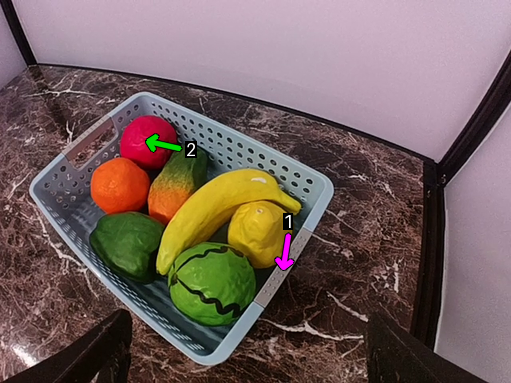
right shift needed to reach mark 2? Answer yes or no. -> No.
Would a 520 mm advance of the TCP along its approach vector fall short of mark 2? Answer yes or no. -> No.
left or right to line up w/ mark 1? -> Right.
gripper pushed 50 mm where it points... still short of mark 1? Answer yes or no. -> Yes.
